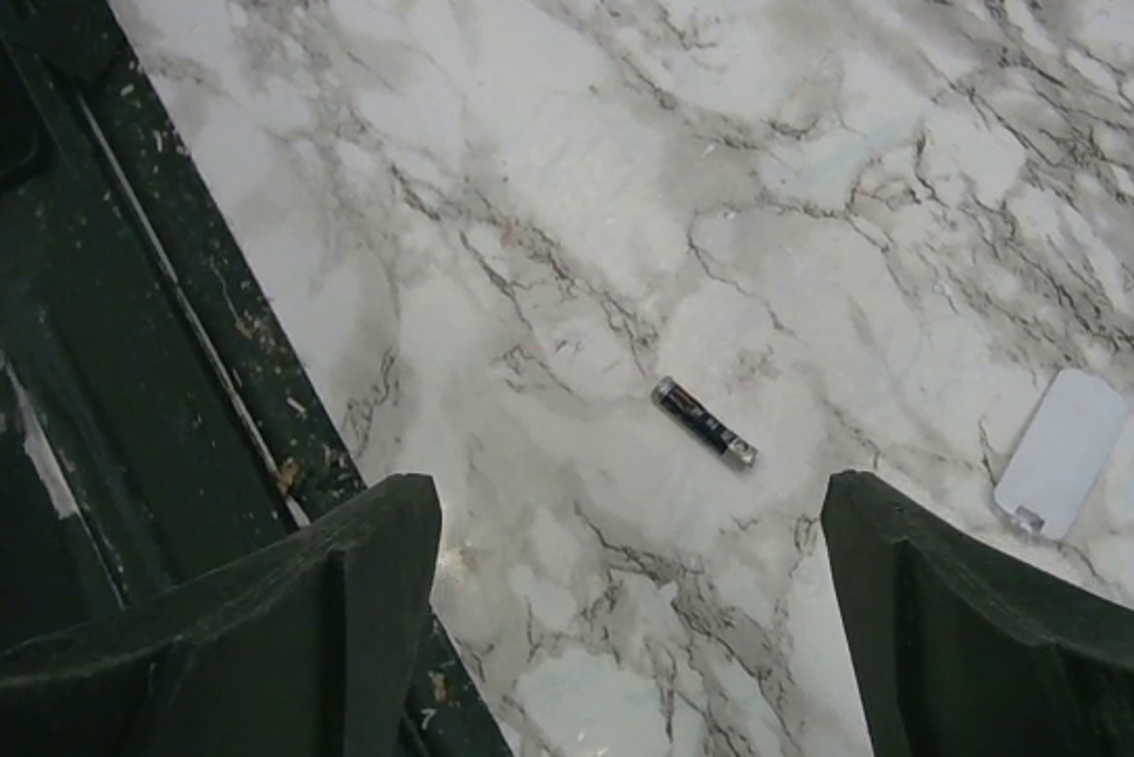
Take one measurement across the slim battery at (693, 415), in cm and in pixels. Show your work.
True span ~ 4.4 cm
Opposite edges: (657, 384), (752, 466)
Span in the image = sqrt((752 - 657)**2 + (466 - 384)**2) = 125 px
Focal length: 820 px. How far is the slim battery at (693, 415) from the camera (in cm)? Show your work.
Depth = focal length * true span / span in the image = 820 * 4.4 / 125 = 28.9 cm
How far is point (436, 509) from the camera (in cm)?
14.8
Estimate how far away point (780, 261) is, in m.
0.30
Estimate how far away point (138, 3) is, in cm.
33.9
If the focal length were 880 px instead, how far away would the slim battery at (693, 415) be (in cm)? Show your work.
Depth = focal length * true span / span in the image = 880 * 4.4 / 125 = 31.0 cm
